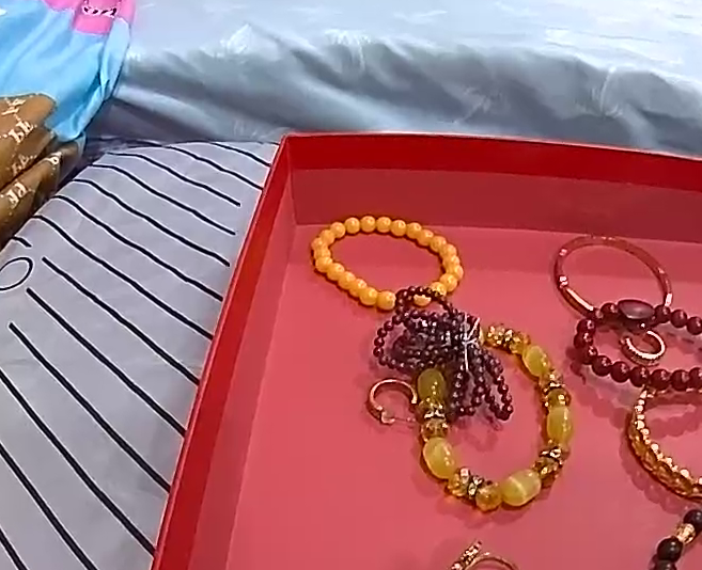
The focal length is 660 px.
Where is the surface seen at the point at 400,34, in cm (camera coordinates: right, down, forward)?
(3.4, -18.0, 44.4)

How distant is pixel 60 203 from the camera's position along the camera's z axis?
0.356 metres

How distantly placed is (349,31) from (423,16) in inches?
2.78

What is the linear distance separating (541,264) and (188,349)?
15.7 cm

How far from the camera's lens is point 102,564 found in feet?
0.593

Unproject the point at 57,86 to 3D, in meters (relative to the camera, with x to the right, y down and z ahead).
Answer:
(-0.196, -0.144, 0.406)

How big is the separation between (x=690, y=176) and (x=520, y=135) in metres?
0.179

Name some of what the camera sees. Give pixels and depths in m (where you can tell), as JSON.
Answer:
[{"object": "light blue quilt", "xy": [556, 36], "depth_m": 0.457}, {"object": "gold cuff", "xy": [700, 437], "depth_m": 0.210}, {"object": "orange bead bracelet", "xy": [385, 260]}, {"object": "red tray", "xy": [192, 495], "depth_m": 0.157}]

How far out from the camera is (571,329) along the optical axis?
0.256m

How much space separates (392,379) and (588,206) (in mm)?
138

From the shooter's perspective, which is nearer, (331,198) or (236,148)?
(331,198)

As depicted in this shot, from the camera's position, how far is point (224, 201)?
0.344 meters

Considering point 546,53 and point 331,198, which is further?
point 546,53

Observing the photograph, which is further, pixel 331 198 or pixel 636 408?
pixel 331 198

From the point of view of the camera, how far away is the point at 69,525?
0.628ft

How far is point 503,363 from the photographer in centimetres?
24.1

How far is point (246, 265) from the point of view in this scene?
22.3 centimetres

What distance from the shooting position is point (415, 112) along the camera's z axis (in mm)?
454
